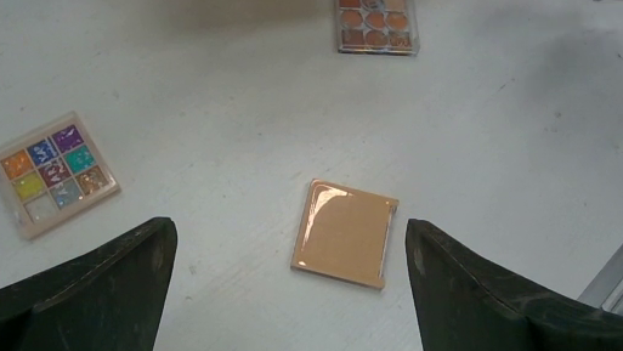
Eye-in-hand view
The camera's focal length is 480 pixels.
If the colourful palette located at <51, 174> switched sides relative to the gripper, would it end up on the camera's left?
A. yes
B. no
B
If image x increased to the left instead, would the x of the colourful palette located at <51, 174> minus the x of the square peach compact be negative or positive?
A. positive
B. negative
A
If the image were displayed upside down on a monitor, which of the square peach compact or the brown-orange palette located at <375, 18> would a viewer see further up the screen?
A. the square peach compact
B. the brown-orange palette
A
